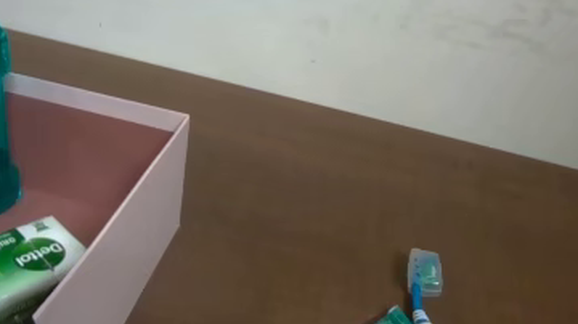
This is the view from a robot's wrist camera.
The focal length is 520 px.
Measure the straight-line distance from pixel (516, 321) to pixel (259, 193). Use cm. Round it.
22 cm

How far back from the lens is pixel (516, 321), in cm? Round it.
37 cm

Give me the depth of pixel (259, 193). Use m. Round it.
0.45 m

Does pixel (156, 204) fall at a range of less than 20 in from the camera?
yes

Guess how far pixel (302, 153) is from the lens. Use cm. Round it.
53 cm

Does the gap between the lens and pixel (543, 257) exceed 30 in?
no

